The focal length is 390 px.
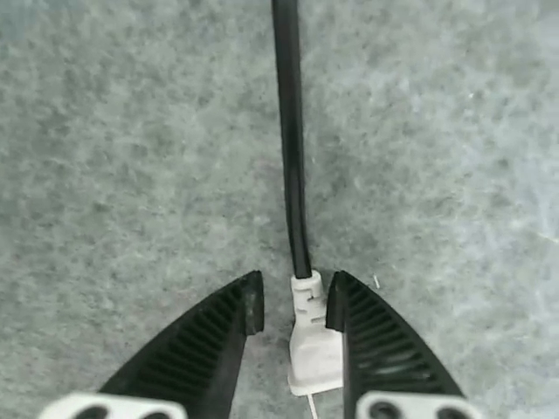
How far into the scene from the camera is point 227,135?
0.10m

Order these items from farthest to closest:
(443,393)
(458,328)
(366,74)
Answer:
(458,328) > (366,74) > (443,393)

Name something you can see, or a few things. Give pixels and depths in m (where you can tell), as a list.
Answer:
- cord (290, 130)
- plug (311, 346): 0.123 m
- table (130, 130): 0.102 m

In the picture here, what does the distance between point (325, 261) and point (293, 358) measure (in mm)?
32

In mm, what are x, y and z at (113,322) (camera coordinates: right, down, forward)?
(-57, 37, 130)

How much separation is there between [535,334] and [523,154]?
0.08m

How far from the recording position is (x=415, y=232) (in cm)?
12.5

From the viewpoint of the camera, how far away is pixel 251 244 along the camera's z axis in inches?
4.79

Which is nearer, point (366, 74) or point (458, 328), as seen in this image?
point (366, 74)

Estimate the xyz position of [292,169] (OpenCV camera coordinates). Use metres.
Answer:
(0.001, -0.011, 0.110)

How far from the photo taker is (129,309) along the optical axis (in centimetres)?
12.8

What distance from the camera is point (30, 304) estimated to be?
12.3cm

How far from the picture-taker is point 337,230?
12.2 cm

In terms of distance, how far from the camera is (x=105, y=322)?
0.13 m

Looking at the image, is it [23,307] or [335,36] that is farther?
[23,307]

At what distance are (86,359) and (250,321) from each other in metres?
0.07

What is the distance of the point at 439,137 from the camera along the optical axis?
110 mm

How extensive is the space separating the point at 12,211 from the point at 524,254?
158mm
